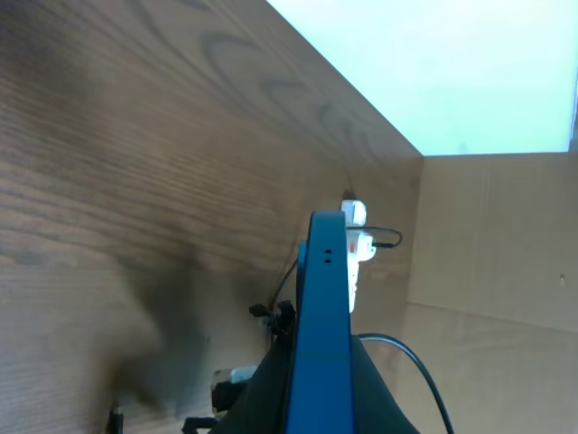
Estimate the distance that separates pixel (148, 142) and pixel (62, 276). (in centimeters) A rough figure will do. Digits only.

14

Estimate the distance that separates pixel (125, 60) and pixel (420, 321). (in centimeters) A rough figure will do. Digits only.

90

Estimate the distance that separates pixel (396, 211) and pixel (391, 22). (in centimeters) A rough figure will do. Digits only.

51

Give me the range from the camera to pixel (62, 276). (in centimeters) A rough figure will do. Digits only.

33

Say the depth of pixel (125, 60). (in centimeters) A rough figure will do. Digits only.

36

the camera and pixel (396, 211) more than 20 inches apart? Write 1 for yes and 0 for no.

1

